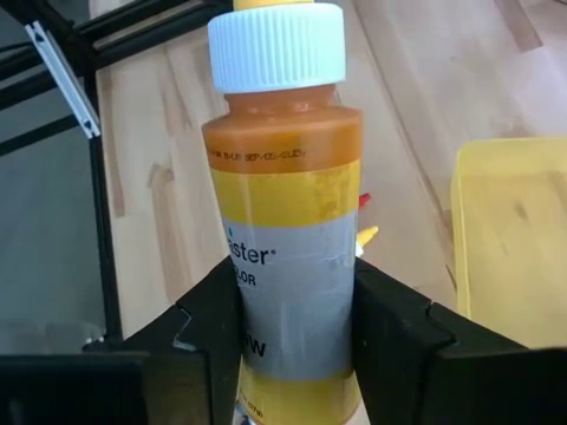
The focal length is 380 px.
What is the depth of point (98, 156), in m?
0.522
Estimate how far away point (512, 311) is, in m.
0.351
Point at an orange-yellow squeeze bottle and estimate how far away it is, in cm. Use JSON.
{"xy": [284, 143], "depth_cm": 6.7}
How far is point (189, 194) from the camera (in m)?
0.471
